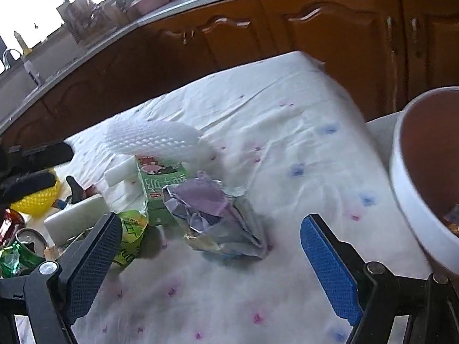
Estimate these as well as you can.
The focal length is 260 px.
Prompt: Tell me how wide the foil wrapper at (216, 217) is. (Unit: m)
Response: Best guess: 0.056 metres.

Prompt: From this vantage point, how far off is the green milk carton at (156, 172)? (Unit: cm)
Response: Estimated at 25.9 centimetres.

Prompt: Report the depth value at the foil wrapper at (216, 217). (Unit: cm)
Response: It's 17.6 centimetres away.

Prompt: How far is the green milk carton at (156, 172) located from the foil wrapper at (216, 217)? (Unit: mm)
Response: roughly 105 millimetres

